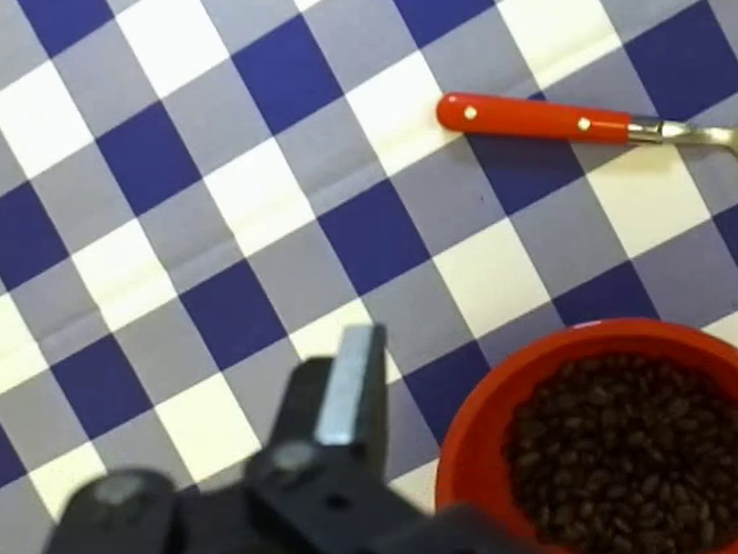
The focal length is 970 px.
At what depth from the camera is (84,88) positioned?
18.98 inches

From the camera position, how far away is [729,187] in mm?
415

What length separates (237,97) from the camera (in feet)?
1.521

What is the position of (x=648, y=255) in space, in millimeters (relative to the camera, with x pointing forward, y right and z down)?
(428, 126, -10)

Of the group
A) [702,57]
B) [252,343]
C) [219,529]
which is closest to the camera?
[219,529]

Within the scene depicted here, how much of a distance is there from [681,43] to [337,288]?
193 millimetres

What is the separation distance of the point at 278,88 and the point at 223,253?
0.084 m

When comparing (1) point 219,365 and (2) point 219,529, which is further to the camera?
(1) point 219,365

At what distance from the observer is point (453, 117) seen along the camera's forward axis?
0.430 metres

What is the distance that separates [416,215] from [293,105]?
0.077m

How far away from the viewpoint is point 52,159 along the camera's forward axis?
1.614ft

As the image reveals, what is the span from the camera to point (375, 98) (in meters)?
0.447

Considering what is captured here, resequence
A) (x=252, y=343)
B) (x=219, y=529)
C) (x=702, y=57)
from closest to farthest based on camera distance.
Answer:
(x=219, y=529)
(x=702, y=57)
(x=252, y=343)

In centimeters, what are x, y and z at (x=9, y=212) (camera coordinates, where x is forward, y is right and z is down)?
(50.2, -17.7, -3.2)

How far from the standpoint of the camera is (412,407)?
1.533 ft

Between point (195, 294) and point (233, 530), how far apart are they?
377mm

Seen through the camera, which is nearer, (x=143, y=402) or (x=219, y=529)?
(x=219, y=529)

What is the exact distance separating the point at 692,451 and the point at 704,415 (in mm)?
18

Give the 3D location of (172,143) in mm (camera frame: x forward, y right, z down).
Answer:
(475, -93, -64)

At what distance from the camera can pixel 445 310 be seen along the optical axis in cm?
45.5

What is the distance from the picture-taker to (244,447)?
1.615 feet

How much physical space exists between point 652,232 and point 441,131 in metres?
0.106

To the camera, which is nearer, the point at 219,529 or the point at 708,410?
the point at 219,529
